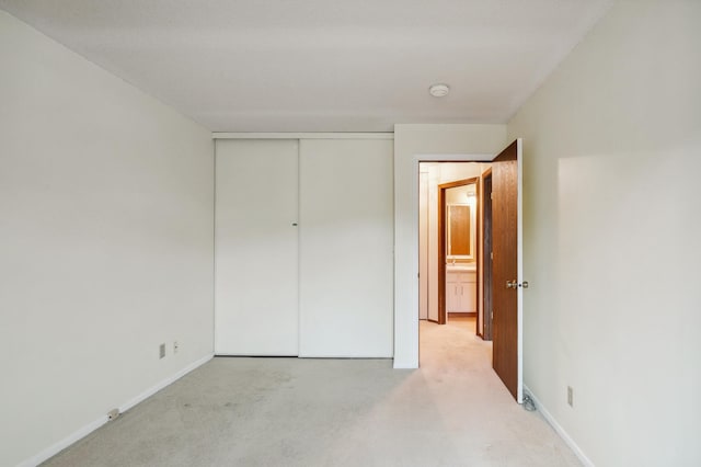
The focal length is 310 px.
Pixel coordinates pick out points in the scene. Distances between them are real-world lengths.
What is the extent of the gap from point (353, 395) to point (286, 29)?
8.61ft

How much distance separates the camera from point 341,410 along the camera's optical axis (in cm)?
234

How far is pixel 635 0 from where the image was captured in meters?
1.41

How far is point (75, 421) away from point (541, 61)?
375 centimetres

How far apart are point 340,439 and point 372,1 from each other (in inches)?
98.2

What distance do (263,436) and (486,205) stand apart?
3.45m

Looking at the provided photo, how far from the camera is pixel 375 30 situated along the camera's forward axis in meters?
1.74

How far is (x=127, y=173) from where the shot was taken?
2338 millimetres

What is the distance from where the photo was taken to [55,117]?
187cm

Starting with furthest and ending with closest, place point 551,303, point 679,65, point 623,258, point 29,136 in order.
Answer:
point 551,303 > point 29,136 > point 623,258 > point 679,65

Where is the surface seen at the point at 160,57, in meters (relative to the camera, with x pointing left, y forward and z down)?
(1.24, 2.04, -1.14)

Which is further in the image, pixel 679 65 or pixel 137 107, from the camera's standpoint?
pixel 137 107

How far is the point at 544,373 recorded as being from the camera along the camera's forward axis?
225 centimetres

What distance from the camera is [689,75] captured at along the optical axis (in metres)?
1.17

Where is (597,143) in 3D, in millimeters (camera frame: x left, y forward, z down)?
(-1319, 1673, -483)

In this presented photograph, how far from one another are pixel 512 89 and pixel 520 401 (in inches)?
93.6

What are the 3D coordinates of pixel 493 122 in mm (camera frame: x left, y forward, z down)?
(-1397, 3062, -1087)

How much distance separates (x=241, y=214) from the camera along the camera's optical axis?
3492 mm

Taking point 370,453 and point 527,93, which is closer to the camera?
point 370,453

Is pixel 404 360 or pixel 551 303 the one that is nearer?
pixel 551 303

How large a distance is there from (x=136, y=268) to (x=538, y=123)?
326cm

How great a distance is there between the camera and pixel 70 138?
6.40 ft

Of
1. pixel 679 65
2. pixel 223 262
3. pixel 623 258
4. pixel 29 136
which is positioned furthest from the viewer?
pixel 223 262
